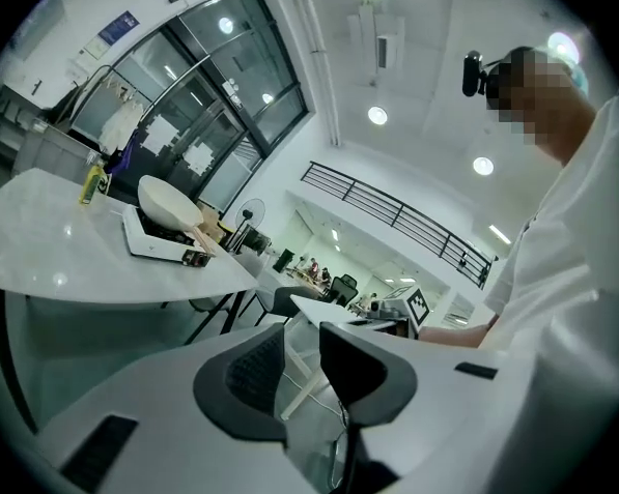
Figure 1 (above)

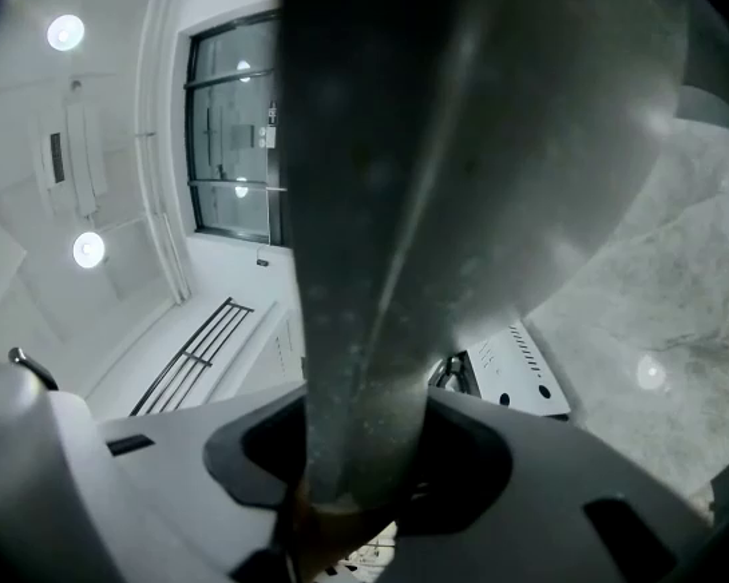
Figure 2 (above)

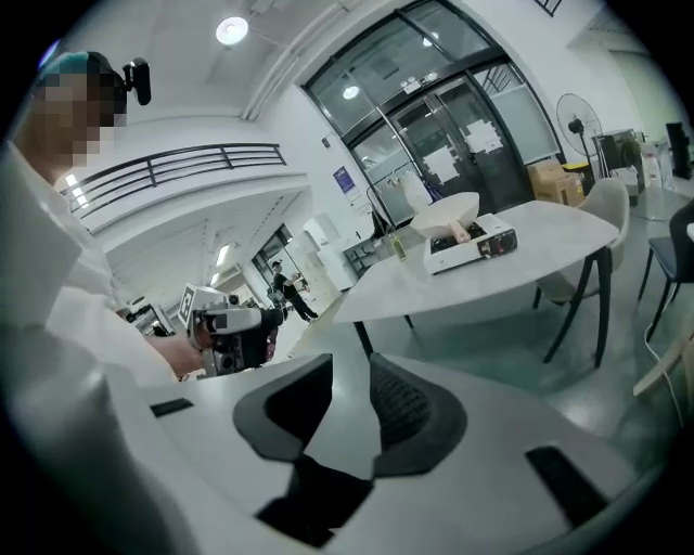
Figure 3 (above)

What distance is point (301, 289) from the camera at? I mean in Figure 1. 1.38 meters.
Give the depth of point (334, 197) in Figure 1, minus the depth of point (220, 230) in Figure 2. 1.03 meters.
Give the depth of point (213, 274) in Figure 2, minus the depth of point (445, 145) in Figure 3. 1.25 meters.
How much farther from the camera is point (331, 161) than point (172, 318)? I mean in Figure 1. 3.73 meters.
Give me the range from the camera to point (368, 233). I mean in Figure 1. 3.84 meters.
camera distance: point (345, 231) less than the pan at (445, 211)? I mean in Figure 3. No.
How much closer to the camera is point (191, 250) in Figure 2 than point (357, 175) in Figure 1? 1.31 meters.
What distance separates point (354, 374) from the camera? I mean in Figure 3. 1.35 meters.
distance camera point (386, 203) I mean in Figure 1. 3.95 meters.
